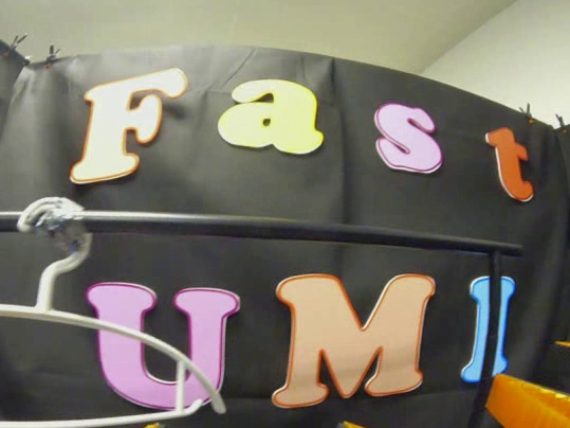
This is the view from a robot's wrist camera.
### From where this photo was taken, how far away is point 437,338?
604 millimeters

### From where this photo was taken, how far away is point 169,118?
701 millimeters

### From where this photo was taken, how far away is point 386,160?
744 millimeters

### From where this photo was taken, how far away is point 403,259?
641 millimeters

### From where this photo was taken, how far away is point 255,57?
817 millimeters

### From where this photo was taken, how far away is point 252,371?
521 millimeters

